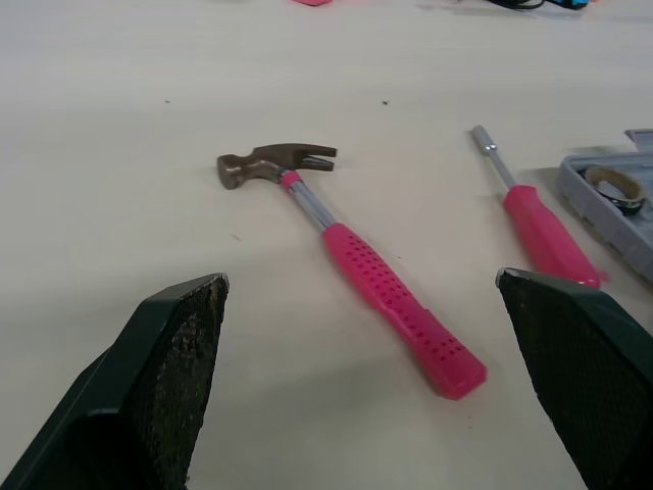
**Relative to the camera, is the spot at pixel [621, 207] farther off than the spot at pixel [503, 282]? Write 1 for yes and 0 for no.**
1

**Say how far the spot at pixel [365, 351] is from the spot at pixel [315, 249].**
That's roughly 5.5 centimeters.

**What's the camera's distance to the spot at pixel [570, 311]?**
It's 7.4 centimeters away.

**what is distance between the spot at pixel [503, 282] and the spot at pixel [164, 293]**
Approximately 7.9 centimeters.

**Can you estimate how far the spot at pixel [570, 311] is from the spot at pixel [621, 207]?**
It comes to 21.3 centimeters.

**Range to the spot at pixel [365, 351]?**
About 15.8 centimeters.

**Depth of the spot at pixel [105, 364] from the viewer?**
It's 6.0 centimeters away.

